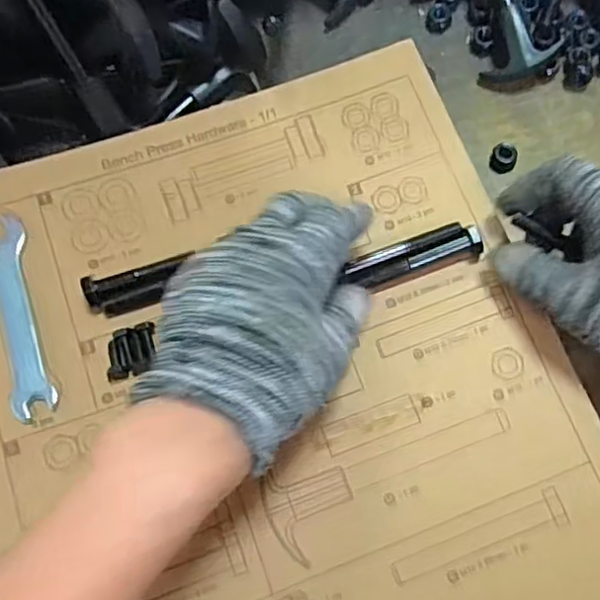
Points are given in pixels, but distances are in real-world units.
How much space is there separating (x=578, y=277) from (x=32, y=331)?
27.9cm

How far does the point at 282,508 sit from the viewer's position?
311 mm

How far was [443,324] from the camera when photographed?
0.335 m

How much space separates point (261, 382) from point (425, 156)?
0.621ft

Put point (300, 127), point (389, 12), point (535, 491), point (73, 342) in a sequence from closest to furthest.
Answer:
point (535, 491) → point (73, 342) → point (300, 127) → point (389, 12)

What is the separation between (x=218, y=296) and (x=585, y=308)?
0.167 metres

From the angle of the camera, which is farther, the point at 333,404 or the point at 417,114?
the point at 417,114

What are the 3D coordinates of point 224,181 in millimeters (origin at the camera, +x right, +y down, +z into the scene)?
(-41, -68, 380)

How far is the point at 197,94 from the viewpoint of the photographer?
41.8 centimetres

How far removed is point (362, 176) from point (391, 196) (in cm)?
2.1

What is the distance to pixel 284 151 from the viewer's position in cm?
38.4

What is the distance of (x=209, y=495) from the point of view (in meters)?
0.238

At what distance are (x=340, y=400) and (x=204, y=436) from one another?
0.105 metres

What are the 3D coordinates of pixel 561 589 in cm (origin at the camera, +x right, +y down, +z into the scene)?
(12.8, 14.1, 28.4)

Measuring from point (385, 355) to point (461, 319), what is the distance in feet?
0.151

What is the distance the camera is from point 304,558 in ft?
0.994

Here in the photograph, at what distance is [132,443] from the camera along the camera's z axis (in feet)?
0.771

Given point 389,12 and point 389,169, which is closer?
point 389,169

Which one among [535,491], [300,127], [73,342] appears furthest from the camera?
[300,127]

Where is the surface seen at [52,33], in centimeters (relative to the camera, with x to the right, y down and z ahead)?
(-12.8, -14.1, 36.9)

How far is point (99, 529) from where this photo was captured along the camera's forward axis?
218 millimetres

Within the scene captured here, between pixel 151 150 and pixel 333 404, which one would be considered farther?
pixel 151 150

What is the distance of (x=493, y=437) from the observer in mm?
311
